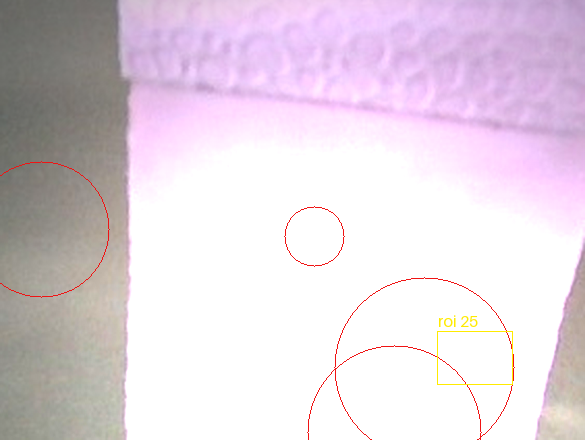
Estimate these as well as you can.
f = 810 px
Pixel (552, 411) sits 0.172 m from the camera.
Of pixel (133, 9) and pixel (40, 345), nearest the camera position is pixel (133, 9).
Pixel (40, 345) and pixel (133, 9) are 0.111 m apart.
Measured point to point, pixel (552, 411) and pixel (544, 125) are 0.093 m apart.
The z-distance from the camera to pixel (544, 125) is 0.101 m.
